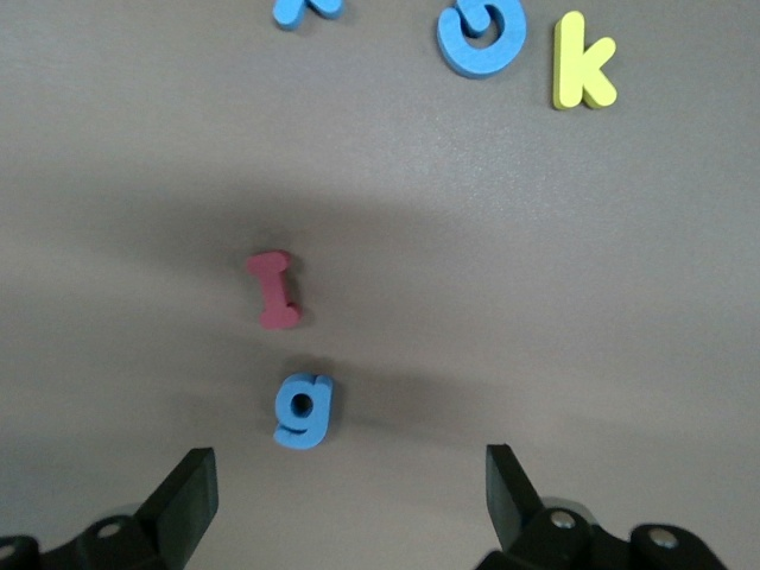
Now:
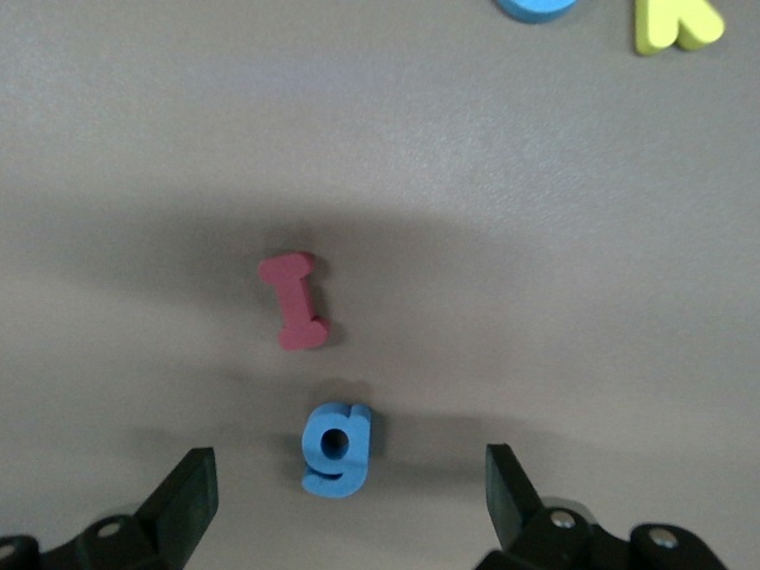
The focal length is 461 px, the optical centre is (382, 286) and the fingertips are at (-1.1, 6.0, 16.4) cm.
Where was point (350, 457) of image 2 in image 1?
[314, 416]
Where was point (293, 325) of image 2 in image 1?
[272, 310]
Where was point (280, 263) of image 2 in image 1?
[263, 258]
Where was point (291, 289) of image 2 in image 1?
[271, 280]
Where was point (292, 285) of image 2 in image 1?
[272, 277]
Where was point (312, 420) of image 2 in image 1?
[284, 387]
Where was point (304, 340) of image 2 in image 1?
[280, 321]
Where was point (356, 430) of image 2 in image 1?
[320, 395]
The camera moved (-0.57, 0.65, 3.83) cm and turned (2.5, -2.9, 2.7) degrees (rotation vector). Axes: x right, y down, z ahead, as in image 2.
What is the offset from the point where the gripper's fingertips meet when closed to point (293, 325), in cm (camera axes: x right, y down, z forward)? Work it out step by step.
In image 1: (272, 310)
Lens distortion: small
Without the rotation = (272, 310) rotated by (-2.5, 2.9, -2.7) degrees = (298, 334)
Shift in y = 334 − 325 = 9 px, too small to triangulate
Estimated depth ≈ 15.3 cm
Right of the camera = (x − centre x) × depth / focal length = (293 − 382) × 15.3 / 461 = -3.0 cm
Down from the camera = (y − centre y) × depth / focal length = (325 − 286) × 15.3 / 461 = 1.3 cm
Offset = (right, down, depth) − fingertips = (-3.0, 1.3, 15.3) − (-1.1, 6.0, 16.4) = (-1.9, -4.7, -1.1) cm
Would closing now pinch that exact spot? no
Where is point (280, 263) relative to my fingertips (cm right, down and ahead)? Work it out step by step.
In image 1: (263, 258)
Lens distortion: small
Without the rotation = (263, 258) rotated by (-2.5, 2.9, -2.7) degrees = (287, 283)
Shift in y = 283 − 263 = 20 px
Pixels from centre = 283 − 286 = -3 px
Depth = (focal length × move down − pixels from centre × move ahead) / shift = (461 × 0.65 − (-3) × 3.83) / 20 = (299.65 − (-11.49)) / 20 = 311.14 / 20 = 15.6 cm
Right of the camera = (x − centre x) × depth / focal length = (280 − 382) × 15.6 / 461 = -3.5 cm
Down from the camera = (y − centre y) × depth / focal length = (263 − 286) × 15.6 / 461 = -0.8 cm
Offset = (right, down, depth) − fingertips = (-3.5, -0.8, 15.6) − (-1.1, 6.0, 16.4) = (-2.4, -6.8, -0.8) cm
Would closing now pinch that exact spot? no
